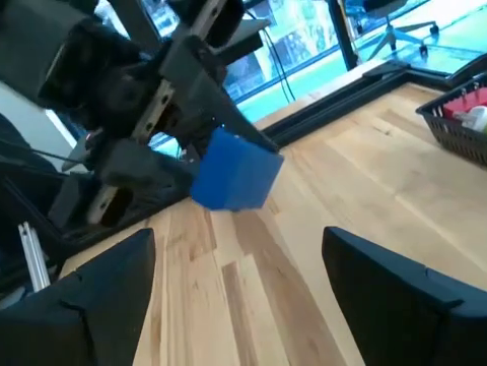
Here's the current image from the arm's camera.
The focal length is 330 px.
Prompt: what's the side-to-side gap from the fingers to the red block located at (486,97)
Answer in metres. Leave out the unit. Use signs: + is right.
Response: 0.280

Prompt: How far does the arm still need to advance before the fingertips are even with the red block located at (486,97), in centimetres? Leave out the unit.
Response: 26.1

